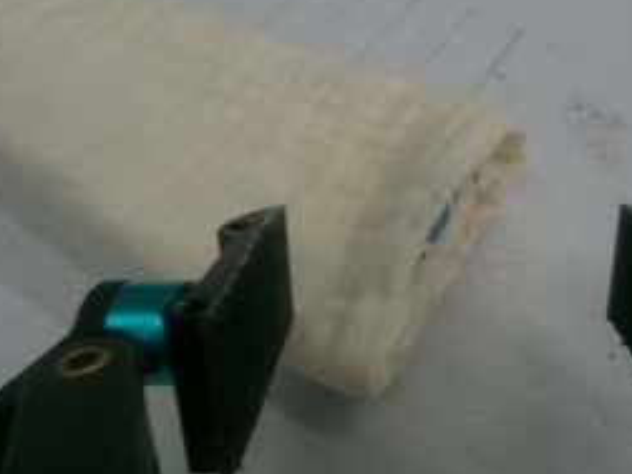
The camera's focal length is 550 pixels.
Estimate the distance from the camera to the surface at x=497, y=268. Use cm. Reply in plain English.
The range from the camera to the surface at x=497, y=268 is 12.7 centimeters.
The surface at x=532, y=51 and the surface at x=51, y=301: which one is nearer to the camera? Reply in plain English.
Of the surface at x=532, y=51 and the surface at x=51, y=301, the lower depth value goes to the surface at x=51, y=301.
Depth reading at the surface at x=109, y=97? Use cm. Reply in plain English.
The surface at x=109, y=97 lies at roughly 13.9 centimeters from the camera.
